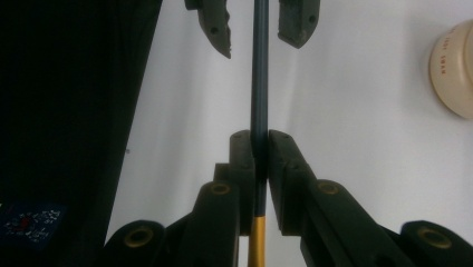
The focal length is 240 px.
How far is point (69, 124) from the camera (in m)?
0.198
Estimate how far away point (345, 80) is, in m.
0.227
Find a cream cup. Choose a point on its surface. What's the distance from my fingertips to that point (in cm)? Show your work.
Where the fingertips would meet: at (255, 147), depth ≈ 11.2 cm
Cream cup: at (454, 69), depth ≈ 21.8 cm
Forward = object depth - fingertip depth = 21.8 - 11.2 = 10.6 cm
Right of the fingertips ≈ 18.9 cm
Down from the fingertips ≈ -6.5 cm
Distance = sqrt(forward^2 + right^2 + down^2) = sqrt(10.6^2 + 18.9^2 + (-6.5)^2) = 22.6 cm
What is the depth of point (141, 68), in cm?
19.9
